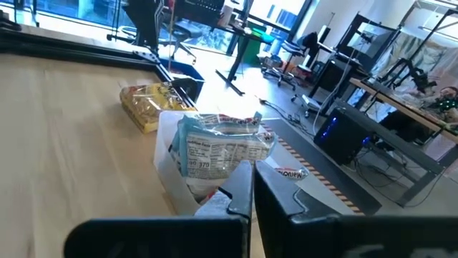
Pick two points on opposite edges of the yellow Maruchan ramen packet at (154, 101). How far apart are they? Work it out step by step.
True span ≈ 10.6 cm
Edge pixels: (129, 114), (175, 91)
Apparent span = sqrt((175 - 129)^2 + (114 - 91)^2) = 51 px
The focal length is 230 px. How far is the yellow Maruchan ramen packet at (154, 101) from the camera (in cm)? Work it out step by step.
Depth = focal length * true span / apparent span = 230 * 10.6 / 51 = 47.8 cm
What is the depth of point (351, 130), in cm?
256.6
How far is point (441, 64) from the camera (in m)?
3.310
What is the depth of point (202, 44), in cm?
403.0
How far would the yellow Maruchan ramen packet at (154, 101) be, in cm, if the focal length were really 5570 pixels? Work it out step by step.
Depth = focal length * true span / apparent span = 5570 * 10.6 / 51 = 1157.7 cm
